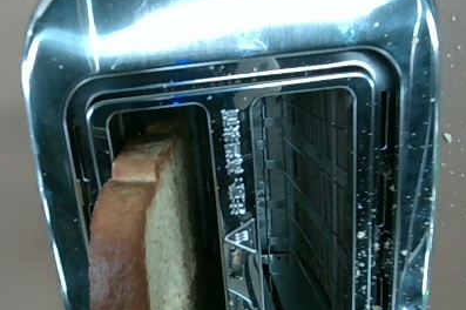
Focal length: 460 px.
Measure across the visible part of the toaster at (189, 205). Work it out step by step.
Real span ≈ 14.8 cm
Edge pixels: (49, 225), (435, 170)
Apparent span = sqrt((435 - 49)^2 + (225 - 170)^2) = 390 px
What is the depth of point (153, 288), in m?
0.142
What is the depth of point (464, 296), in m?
0.387
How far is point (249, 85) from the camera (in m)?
0.157
